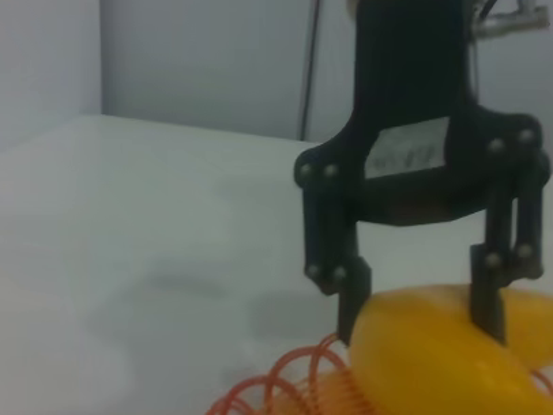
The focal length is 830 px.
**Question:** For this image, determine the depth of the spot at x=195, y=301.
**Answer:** About 51.6 cm.

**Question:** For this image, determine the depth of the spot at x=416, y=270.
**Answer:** About 58.7 cm.

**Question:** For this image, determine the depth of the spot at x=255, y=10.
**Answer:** About 88.9 cm.

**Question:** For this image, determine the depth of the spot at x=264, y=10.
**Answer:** About 88.6 cm.

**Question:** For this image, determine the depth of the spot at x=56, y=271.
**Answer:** About 54.3 cm.

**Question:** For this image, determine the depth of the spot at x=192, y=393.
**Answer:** About 42.0 cm.

